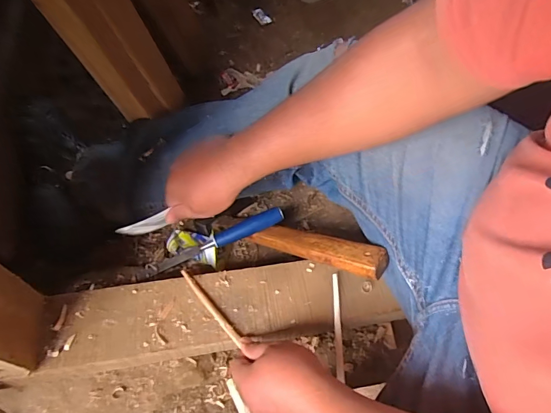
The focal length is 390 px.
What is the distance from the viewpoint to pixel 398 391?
38.2 cm

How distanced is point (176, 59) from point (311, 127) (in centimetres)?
44.6

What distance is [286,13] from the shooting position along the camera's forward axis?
1.021m

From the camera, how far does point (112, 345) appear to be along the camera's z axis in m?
0.464

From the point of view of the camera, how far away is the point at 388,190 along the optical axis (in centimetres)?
47.5

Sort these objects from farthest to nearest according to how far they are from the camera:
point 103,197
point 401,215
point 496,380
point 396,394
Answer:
point 103,197 > point 401,215 > point 396,394 > point 496,380

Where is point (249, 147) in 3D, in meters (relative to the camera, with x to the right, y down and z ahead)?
(-0.029, -0.066, 0.431)

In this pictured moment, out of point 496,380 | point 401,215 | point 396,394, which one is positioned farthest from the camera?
point 401,215

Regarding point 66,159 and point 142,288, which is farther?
point 66,159

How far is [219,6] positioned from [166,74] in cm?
46.3

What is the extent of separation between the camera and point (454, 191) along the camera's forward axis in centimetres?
42.9

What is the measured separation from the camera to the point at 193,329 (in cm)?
47.9

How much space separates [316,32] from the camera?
1.014 meters

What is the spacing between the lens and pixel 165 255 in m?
0.605

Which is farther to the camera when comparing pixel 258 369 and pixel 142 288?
pixel 142 288

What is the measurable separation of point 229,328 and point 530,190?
348 mm

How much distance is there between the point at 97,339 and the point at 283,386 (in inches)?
9.39

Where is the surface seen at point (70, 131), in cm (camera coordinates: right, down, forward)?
(-34.2, -12.6, 65.0)

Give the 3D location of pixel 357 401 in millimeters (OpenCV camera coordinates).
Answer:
(70, 167, 333)

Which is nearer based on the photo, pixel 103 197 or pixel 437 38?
pixel 437 38

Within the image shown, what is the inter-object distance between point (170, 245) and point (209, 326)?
6.55 inches

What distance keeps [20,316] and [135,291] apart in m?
0.125

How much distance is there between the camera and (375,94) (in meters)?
0.354
